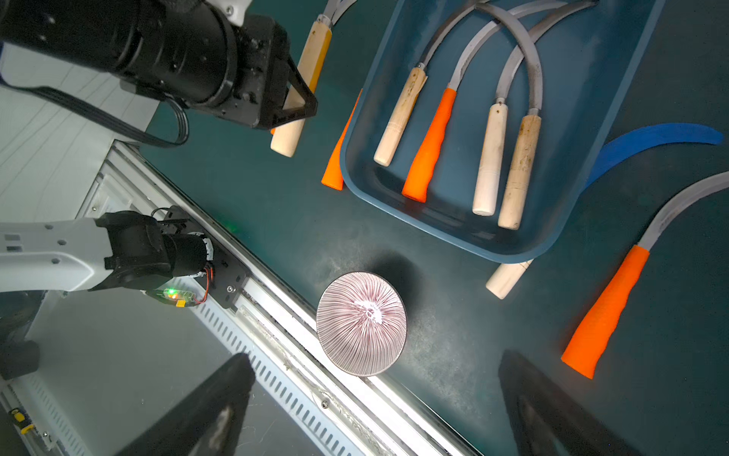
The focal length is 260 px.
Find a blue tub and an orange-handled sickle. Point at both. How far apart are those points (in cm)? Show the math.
Blue tub: at (590, 48), depth ≈ 31.0 cm
Orange-handled sickle: at (429, 152), depth ≈ 33.1 cm
Gap in the image plane ≈ 22.2 cm
Depth gap = 33.1 − 31.0 = 2.1 cm
Straight-line distance = √(gap in the image plane² + depth gap²) = √(22.2² + 2.1²) = 22.3 cm
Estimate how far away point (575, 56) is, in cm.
31.3
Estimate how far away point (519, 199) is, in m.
0.299
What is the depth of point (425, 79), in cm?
34.9
